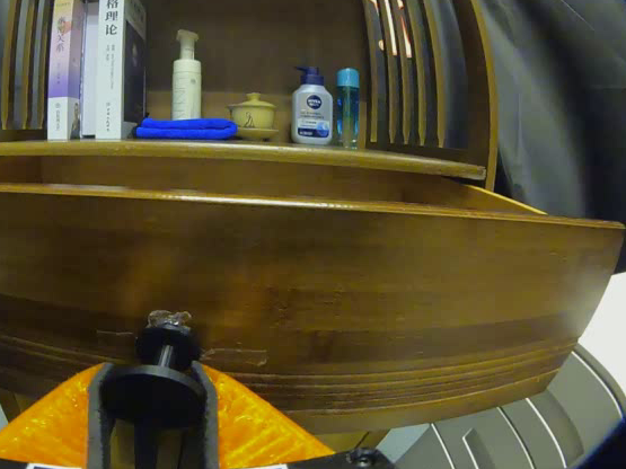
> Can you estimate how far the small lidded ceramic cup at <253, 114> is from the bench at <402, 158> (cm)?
approx 27.9cm
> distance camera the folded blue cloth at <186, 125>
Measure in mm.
Looks like 445mm.
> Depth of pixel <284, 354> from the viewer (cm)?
It's 15.5cm away.
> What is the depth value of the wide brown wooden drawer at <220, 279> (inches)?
That's 5.4in.
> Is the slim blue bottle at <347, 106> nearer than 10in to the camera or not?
no
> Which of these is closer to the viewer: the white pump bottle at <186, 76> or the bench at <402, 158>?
The bench sits closer.
